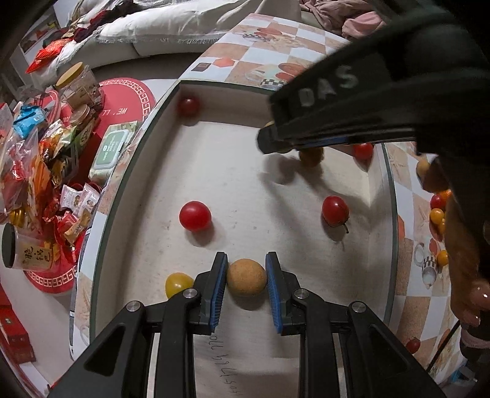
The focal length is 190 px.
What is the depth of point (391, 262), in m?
0.11
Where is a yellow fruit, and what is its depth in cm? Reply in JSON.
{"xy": [177, 282], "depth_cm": 10.6}
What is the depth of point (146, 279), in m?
0.12
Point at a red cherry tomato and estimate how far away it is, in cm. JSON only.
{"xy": [194, 217], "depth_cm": 12.0}
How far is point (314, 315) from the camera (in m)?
0.06
